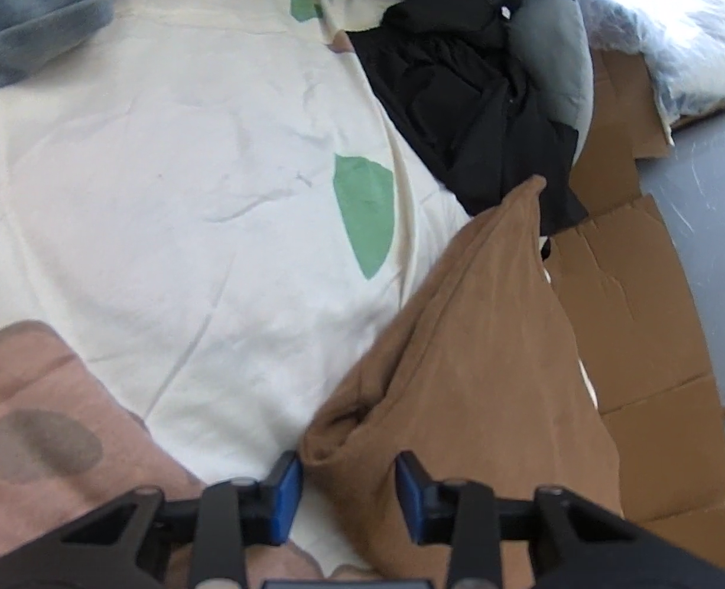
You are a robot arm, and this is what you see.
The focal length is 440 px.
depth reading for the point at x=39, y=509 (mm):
76
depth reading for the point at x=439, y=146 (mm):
319
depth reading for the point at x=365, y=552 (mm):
143
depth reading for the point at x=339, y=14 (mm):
317
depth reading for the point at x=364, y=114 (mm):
265
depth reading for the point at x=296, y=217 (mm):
185
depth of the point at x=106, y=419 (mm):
99
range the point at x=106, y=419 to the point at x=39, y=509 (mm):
32
